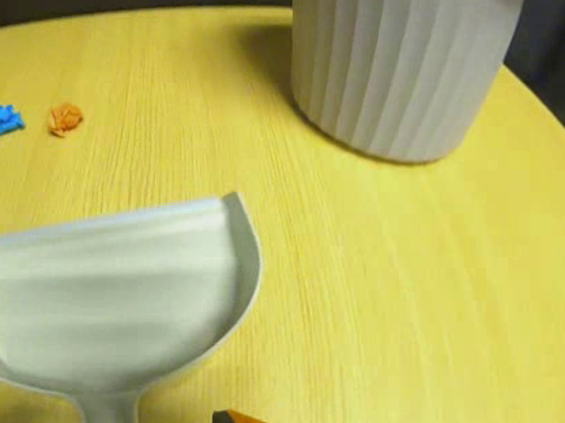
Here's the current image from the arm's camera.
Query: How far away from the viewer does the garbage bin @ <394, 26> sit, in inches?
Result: The camera is 10.5 inches from the garbage bin @ <394, 26>.
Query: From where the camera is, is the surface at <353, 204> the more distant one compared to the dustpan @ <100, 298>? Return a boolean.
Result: true
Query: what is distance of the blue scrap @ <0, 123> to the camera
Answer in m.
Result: Its depth is about 0.337 meters.
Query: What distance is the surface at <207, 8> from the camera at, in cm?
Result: It's about 57.7 centimeters away.
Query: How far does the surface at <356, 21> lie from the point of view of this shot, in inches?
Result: Estimated at 11.1 inches.
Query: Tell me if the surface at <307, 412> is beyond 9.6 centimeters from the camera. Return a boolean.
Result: true
